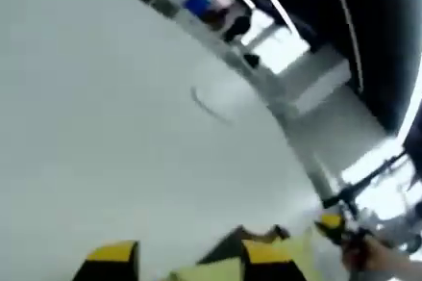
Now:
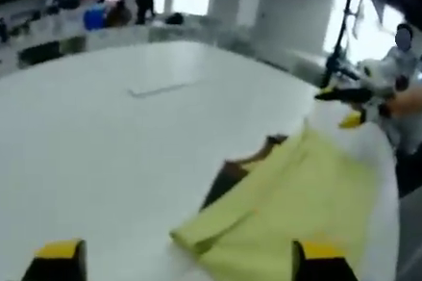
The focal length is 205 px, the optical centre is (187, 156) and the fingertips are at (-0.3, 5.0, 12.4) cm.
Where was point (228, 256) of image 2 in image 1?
out of view
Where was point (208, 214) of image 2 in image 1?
[201, 271]
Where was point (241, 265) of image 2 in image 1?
out of view
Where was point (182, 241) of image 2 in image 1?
out of view
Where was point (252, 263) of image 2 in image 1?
out of view
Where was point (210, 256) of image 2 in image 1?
out of view
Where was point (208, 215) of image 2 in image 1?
[201, 272]
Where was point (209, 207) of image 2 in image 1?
[204, 265]
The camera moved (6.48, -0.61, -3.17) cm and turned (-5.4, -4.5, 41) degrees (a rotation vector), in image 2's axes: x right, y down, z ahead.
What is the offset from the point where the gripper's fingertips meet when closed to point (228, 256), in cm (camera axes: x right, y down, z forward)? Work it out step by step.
In image 1: out of view, so can't triangulate
Depth by eye ≈ 16.8 cm
Right of the camera ≈ 3.7 cm
Down from the camera ≈ 9.0 cm
Offset = (right, down, depth) - fingertips = (3.7, 9.0, 16.8) - (-0.3, 5.0, 12.4) = (4.0, 4.0, 4.4) cm
Would the fingertips close on that exact spot? no
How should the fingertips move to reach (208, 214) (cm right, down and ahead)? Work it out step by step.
In image 1: (201, 271)
Lens distortion: too large to triangulate
Depth by eye ≈ 20.4 cm
Right of the camera = (x - centre x) · depth / focal length = (208 - 187) · 20.4 / 205 = 2.1 cm
Down from the camera = (y - centre y) · depth / focal length = (214 - 156) · 20.4 / 205 = 5.8 cm
Offset = (right, down, depth) - fingertips = (2.1, 5.8, 20.4) - (-0.3, 5.0, 12.4) = (2.4, 0.8, 8.0) cm
Would the fingertips close on that exact spot? no
